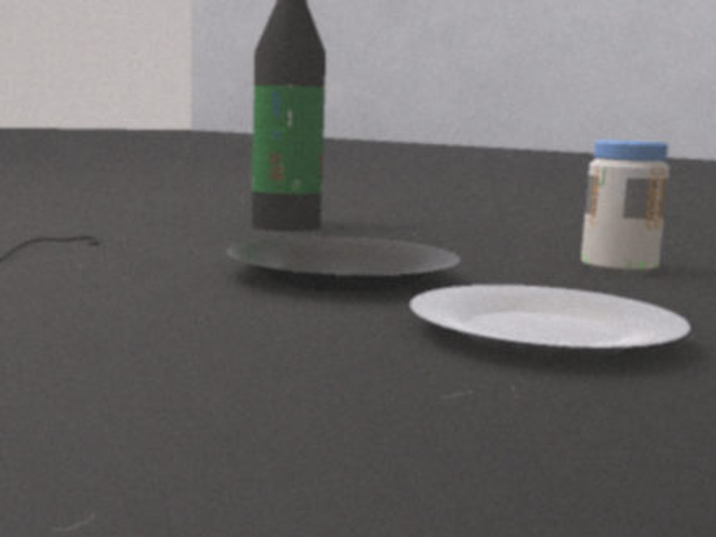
how far between the bottle near [289, 103] and point [394, 288]
Answer: about 0.334 m
how far between point [661, 293] and the jar near [625, 207]
Answer: about 0.094 m
how far between point [607, 462] and the plate near [549, 320]
Answer: about 0.216 m
how far between point [543, 311] and point [523, 326]
Answer: about 0.044 m
how far between point [277, 35] and point [520, 295]
Answer: about 0.450 m
The jar near [625, 207] and point [523, 326]: which of them is farther from the lens?
Answer: the jar near [625, 207]
What's the distance to the plate near [549, 320] from the camera position?
Answer: about 0.533 m
Tell me whether the bottle near [289, 103] is closer to the camera than point [520, 295]. Answer yes or no.
Answer: no
